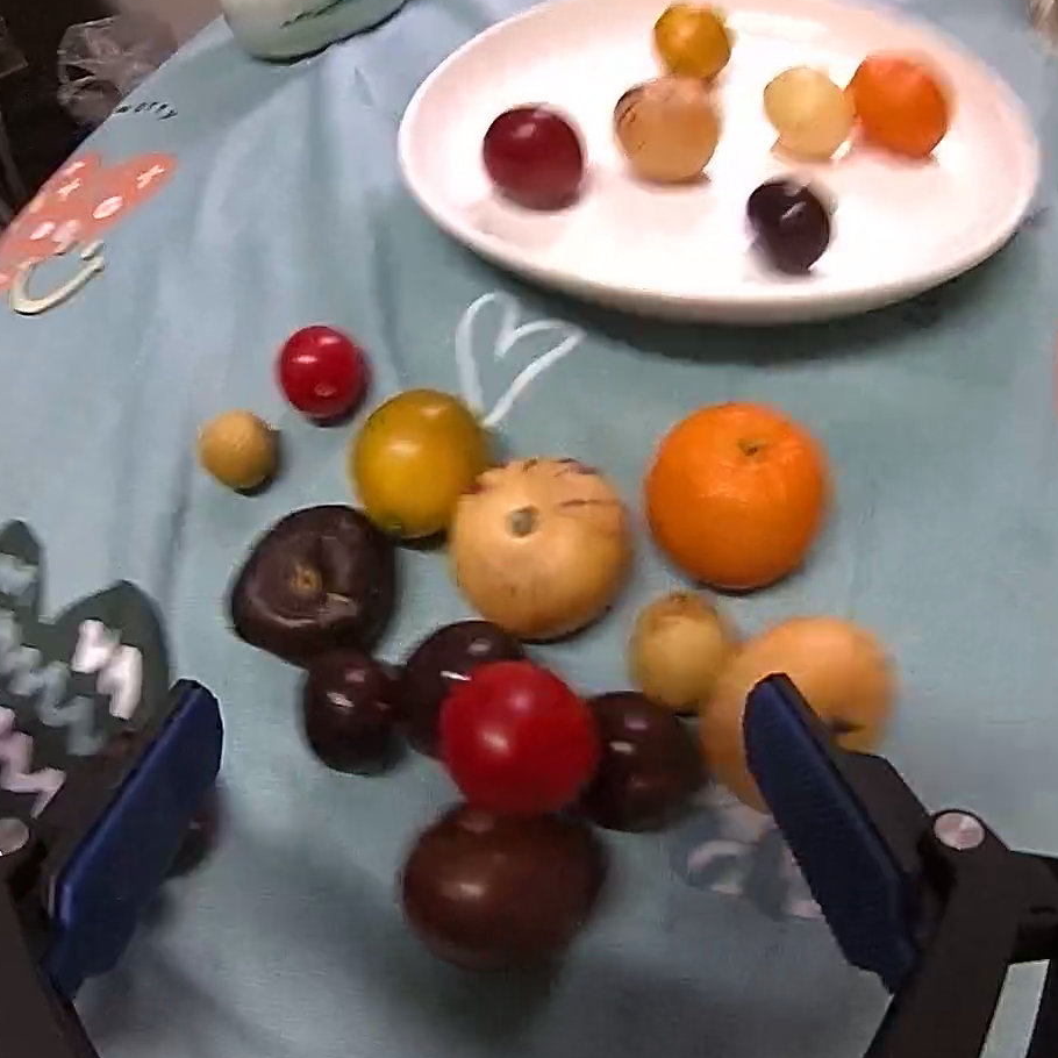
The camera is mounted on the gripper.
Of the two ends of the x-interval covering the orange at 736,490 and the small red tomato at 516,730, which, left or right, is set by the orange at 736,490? right
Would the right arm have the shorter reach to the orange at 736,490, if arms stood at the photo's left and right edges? yes
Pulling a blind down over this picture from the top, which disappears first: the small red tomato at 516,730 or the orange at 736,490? the orange
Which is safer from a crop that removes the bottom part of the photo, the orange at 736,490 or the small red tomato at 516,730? the orange
